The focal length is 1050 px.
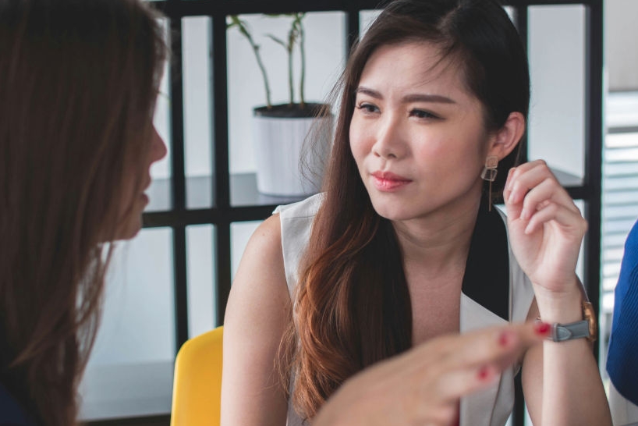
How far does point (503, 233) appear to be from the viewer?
1.75 m

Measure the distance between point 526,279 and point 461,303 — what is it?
0.41ft

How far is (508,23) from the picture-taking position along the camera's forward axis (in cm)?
171

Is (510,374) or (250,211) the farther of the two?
(250,211)

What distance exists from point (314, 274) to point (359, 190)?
160mm

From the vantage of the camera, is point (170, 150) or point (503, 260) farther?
point (170, 150)

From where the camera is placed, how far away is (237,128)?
2867 millimetres

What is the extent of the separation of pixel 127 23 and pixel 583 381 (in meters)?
0.90

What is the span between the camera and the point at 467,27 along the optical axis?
165 centimetres

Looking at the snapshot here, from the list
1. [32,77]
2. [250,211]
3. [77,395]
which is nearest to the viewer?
[32,77]

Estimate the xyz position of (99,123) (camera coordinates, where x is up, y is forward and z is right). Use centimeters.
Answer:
(8, 96, -20)

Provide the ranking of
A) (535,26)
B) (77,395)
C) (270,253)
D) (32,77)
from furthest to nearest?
(535,26), (270,253), (77,395), (32,77)

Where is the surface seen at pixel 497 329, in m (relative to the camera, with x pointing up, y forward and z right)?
(-0.08, 0.76, 0.13)

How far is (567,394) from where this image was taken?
60.5 inches

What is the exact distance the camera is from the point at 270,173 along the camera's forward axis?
8.13 feet

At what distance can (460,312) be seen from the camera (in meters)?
1.71

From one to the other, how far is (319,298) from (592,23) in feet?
4.31

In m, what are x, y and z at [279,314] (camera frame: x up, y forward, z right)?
(-0.16, 1.62, -0.06)

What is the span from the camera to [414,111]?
160 cm

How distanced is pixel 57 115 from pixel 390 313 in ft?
2.84

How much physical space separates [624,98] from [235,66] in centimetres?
122

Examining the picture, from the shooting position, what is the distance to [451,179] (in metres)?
1.63

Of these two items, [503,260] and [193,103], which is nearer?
[503,260]
